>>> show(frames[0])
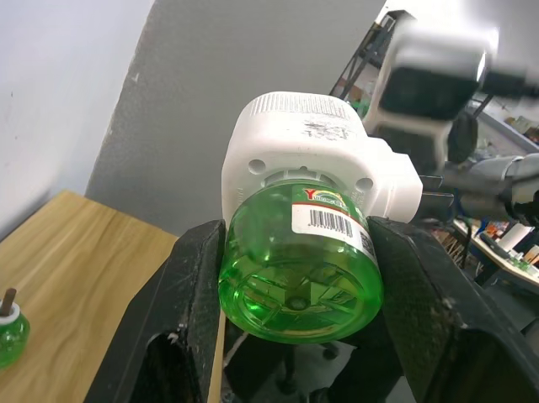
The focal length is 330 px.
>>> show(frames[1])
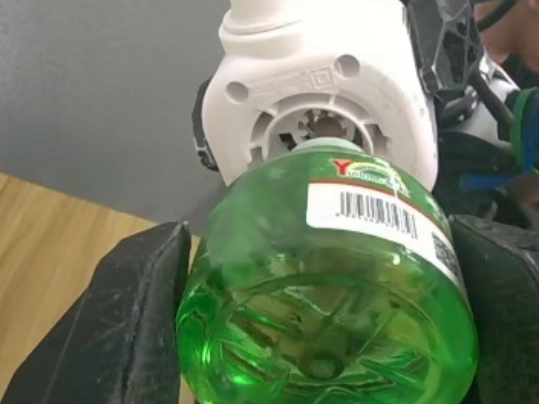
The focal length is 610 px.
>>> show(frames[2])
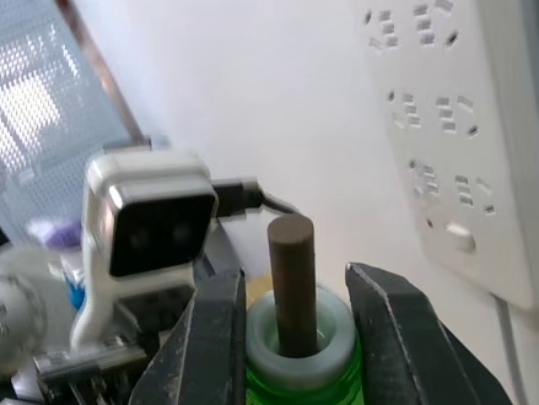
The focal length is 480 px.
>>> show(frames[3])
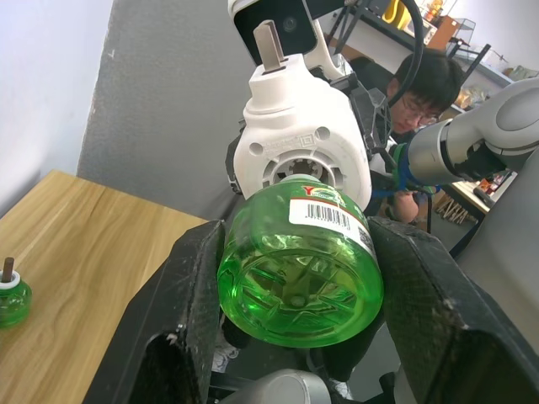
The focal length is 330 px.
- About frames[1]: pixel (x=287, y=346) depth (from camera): 9 centimetres
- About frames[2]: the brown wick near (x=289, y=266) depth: 8 centimetres
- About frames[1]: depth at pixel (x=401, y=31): 14 centimetres
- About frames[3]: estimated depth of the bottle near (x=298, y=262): 8 centimetres
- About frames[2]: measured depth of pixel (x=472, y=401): 6 centimetres
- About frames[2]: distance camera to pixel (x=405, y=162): 26 centimetres
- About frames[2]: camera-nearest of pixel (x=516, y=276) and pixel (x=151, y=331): Pixel (x=151, y=331)
